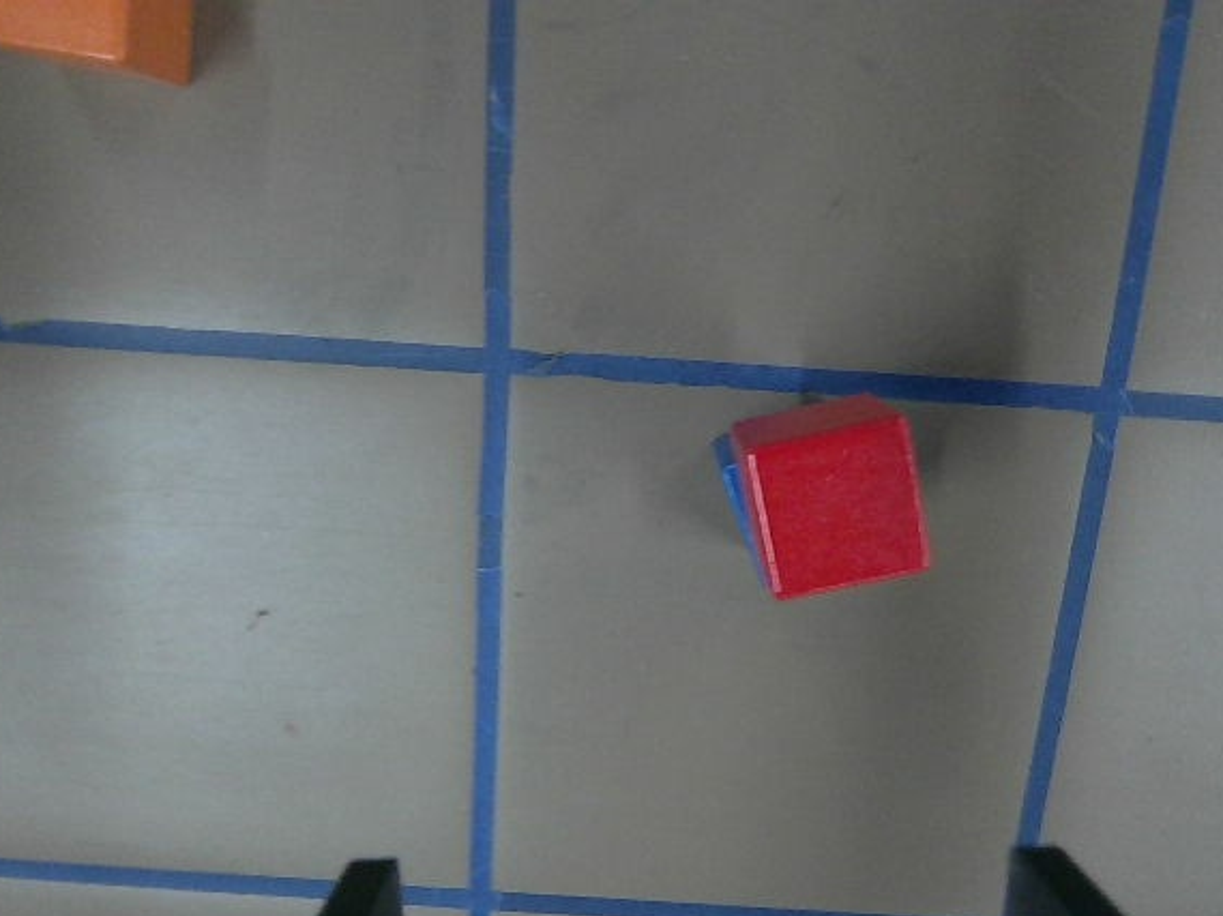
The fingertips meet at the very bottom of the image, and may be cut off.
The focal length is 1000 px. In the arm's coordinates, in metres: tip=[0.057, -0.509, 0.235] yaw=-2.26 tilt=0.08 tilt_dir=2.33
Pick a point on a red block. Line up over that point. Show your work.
Red block: at (827, 470)
Spot straight below the gripper: (661, 544)
Error right in the image ≈ 0.048 m
Error up in the image ≈ 0.042 m
Image right, in the arm's axes = (cos(yaw), sin(yaw)) = (cos(-2.26), sin(-2.26)) = (-0.636, -0.772)
Image up, in the arm's axes = (-sin(yaw), cos(yaw)) = (0.772, -0.636)
Move = error right · image right + error up · image up = 0.048 · (-0.636, -0.772) + 0.042 · (0.772, -0.636) = (0.002, -0.064) m
New position = tip + move = (0.057, -0.509) + (0.002, -0.064) = (0.059, -0.573) m
Length of the move = √(0.002² + (-0.064)²) = 0.064 m
Lined up already (within 0.02 m)? 0.064 ≥ 0.02, so no
